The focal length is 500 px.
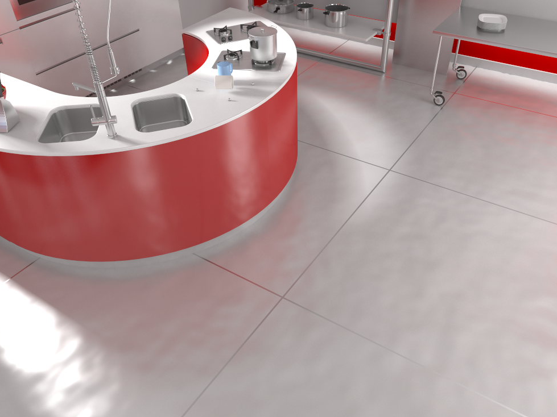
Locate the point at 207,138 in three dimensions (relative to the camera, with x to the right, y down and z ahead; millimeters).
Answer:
(-389, -381, 2763)

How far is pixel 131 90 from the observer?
506cm

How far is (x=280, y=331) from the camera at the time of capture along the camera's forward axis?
2.74 meters

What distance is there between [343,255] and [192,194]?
1.02m

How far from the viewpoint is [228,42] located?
363 cm

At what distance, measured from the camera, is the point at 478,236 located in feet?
10.8

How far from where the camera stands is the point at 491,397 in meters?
2.41

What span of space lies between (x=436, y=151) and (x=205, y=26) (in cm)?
208

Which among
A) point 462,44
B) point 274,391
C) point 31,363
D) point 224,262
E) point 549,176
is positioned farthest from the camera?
point 462,44

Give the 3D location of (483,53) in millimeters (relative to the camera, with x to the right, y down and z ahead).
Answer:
(2107, -1591, 5161)

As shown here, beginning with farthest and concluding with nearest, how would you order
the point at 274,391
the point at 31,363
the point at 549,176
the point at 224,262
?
1. the point at 549,176
2. the point at 224,262
3. the point at 31,363
4. the point at 274,391

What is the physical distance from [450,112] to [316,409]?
3.14 meters

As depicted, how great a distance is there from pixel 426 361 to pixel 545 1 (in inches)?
137

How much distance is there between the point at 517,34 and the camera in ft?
13.5

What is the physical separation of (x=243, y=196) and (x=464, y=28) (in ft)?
8.36

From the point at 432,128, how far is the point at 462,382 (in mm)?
2462

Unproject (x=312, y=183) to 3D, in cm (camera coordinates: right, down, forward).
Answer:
(26, -19, 378)

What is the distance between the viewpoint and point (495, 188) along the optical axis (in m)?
3.66

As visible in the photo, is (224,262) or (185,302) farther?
(224,262)

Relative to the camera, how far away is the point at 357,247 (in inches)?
127

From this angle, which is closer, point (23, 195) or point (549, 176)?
point (23, 195)

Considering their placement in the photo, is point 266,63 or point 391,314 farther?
point 266,63

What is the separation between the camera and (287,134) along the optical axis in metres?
3.40
